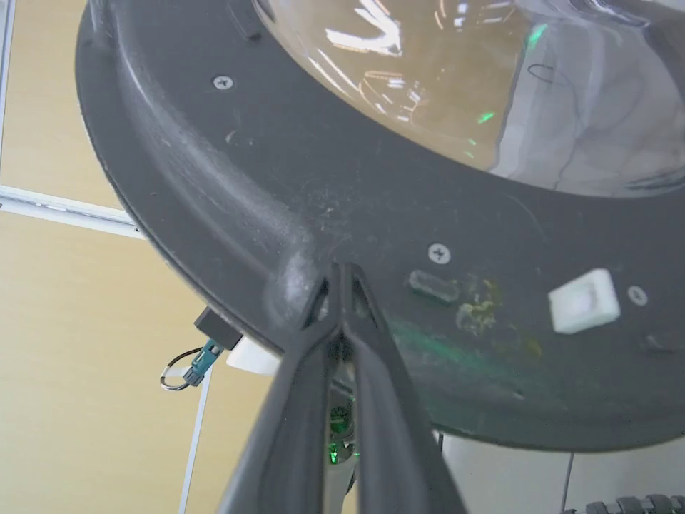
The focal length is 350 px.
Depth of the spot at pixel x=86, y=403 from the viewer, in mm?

719 mm

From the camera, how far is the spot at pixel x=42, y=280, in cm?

71.5 cm

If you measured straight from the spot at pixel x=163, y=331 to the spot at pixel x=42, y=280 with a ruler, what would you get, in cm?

27.5 cm

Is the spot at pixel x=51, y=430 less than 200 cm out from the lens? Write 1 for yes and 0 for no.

1

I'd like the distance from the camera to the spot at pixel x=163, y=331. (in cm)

75.4 cm

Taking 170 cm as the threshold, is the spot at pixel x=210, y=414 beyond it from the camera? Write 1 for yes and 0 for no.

0

